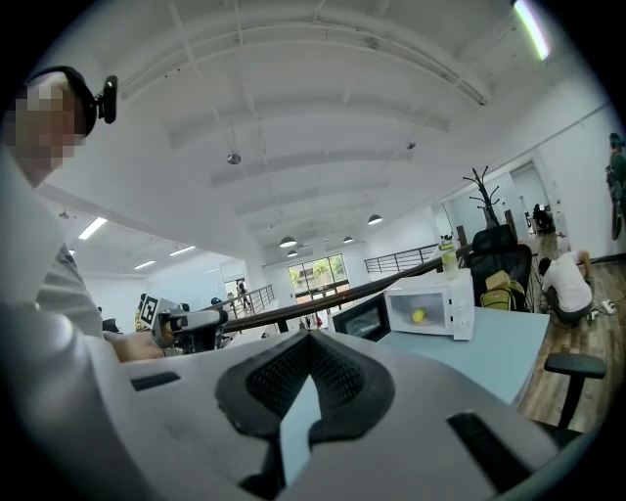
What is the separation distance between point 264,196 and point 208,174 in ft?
5.394

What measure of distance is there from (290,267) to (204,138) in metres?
6.117

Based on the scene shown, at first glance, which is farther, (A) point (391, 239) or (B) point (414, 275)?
(A) point (391, 239)

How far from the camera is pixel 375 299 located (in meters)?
0.687

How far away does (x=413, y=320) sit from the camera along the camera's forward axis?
0.661m

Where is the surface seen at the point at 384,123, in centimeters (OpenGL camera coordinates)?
(143.9, 260.6, -222.6)

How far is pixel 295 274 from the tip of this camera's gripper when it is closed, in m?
7.176

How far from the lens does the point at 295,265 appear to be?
7.239 m

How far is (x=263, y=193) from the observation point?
372.7cm

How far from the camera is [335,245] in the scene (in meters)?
7.253

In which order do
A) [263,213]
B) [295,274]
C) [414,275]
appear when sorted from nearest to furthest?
[414,275] < [263,213] < [295,274]

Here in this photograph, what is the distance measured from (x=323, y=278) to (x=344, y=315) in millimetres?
6702

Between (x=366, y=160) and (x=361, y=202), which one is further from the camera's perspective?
(x=361, y=202)

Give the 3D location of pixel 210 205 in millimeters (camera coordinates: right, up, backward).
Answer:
(-2618, 1227, -3262)

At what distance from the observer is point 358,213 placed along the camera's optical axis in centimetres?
614.2

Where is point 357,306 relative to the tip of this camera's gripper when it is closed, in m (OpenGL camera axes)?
(0.208, -0.186, -0.526)

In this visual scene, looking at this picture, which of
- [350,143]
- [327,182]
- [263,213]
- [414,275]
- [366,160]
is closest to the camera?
[414,275]

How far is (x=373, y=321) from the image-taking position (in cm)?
68.2

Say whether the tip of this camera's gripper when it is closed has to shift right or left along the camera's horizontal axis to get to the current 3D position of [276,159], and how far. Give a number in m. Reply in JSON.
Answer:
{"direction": "left", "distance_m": 0.764}

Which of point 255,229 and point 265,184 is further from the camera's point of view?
point 255,229

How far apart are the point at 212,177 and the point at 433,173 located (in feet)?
18.267

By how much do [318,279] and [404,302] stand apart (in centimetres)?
647.4

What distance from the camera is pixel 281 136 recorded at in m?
2.204

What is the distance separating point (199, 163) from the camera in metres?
2.061

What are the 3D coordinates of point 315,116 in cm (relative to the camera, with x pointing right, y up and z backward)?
(4.1, 226.6, -193.6)

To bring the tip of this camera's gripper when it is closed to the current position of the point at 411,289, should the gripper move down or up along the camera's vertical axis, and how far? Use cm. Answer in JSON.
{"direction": "down", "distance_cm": 11.0}

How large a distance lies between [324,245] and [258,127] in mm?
5722
